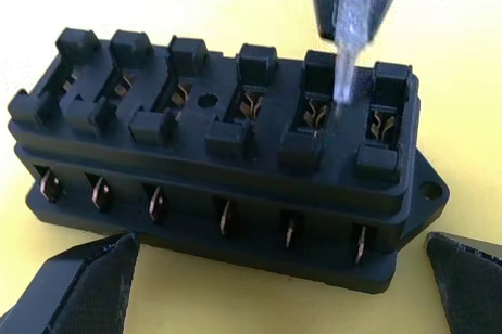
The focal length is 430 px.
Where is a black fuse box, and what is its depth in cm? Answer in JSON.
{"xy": [228, 159], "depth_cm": 8.2}
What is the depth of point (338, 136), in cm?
8.6
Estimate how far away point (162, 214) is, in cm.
9.7
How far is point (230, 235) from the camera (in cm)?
9.6
